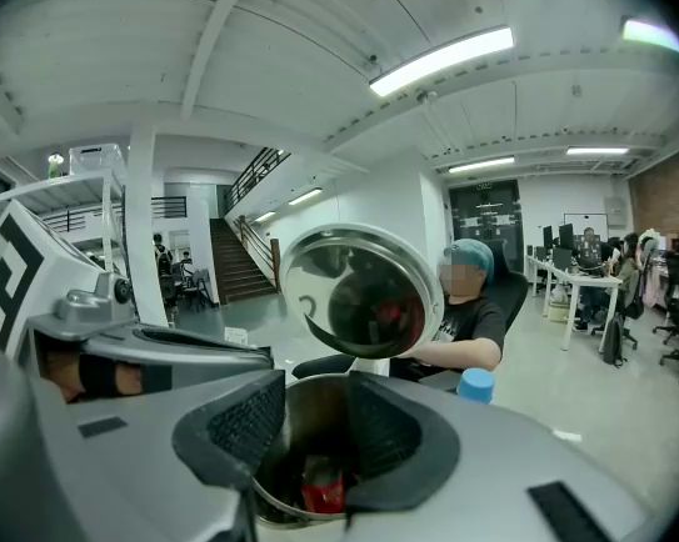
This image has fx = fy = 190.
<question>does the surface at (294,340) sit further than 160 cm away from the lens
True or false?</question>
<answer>true</answer>
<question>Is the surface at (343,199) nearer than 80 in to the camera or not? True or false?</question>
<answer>false</answer>
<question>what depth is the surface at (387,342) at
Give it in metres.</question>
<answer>0.14 m</answer>
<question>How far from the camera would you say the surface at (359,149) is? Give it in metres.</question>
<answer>3.07 m</answer>
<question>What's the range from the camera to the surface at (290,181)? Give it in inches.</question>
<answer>159 in</answer>
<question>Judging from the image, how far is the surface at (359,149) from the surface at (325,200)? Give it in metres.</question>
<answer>1.78 m</answer>
